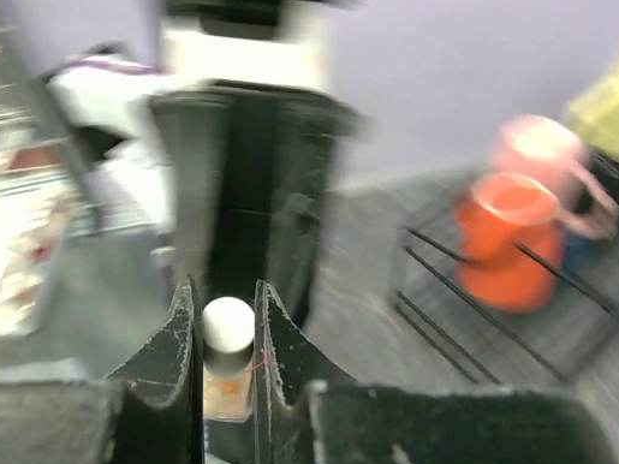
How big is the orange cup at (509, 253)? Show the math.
True size ≈ 12.9 cm
Opposite edges: (509, 173), (509, 310)
Apparent size = 310 − 173 = 137 px
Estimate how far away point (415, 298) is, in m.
0.63
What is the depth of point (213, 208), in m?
0.18
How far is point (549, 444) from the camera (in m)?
0.03
